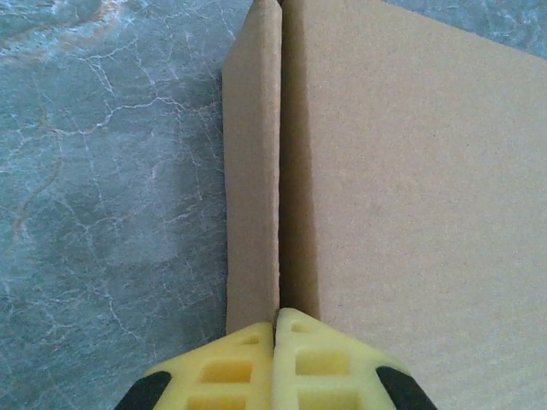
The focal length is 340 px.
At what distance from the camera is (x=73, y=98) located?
0.116 meters

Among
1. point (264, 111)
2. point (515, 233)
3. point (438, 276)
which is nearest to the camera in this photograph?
point (264, 111)

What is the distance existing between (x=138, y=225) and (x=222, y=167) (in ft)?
0.134

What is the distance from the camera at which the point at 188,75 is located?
13.5cm

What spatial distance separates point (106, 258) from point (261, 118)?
0.075 metres

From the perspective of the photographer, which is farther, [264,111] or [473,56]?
[473,56]

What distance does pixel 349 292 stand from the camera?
10.2 cm

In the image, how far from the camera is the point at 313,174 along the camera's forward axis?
0.098m

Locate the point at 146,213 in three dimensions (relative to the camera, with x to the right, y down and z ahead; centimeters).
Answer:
(-4.6, 0.3, 12.6)

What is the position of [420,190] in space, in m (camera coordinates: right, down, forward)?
(0.052, -0.005, 0.116)

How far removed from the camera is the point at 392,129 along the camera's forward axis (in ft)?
0.368

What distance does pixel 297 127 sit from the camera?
0.099m

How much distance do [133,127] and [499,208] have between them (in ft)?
0.483

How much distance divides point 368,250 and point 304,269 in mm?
22

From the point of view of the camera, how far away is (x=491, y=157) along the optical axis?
0.134 meters

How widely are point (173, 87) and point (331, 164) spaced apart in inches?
2.87

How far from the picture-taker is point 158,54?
0.425ft

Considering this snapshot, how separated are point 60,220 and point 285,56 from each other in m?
0.091

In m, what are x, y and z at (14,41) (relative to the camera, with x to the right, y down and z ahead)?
(-0.083, -0.053, 0.108)

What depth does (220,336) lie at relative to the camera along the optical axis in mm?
139

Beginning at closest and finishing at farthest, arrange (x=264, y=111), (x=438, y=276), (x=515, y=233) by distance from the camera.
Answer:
(x=264, y=111), (x=438, y=276), (x=515, y=233)

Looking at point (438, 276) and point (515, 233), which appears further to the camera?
point (515, 233)
